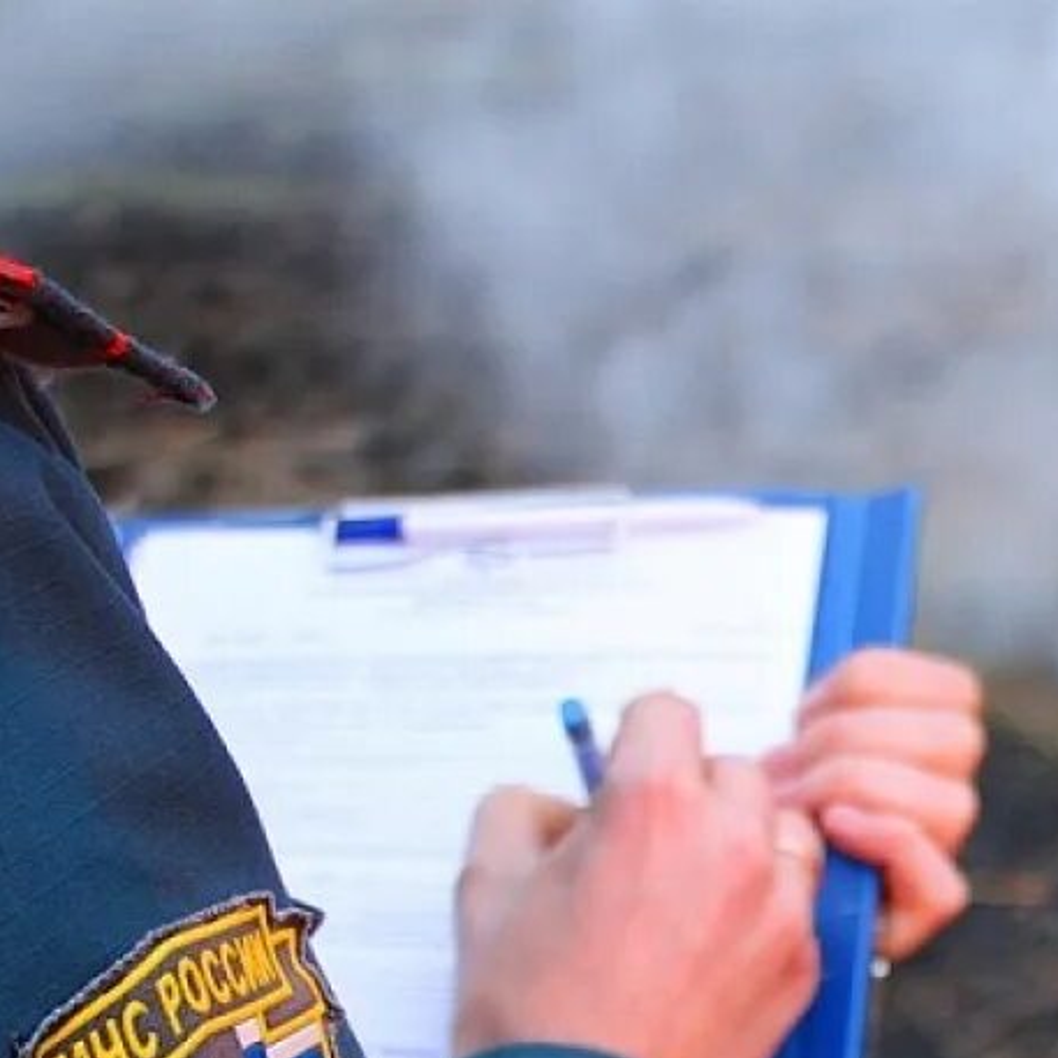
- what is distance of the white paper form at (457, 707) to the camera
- About 102.7 cm
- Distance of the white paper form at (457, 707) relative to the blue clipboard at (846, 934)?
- About 14.6 cm
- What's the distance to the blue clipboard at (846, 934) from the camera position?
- About 96.6 cm
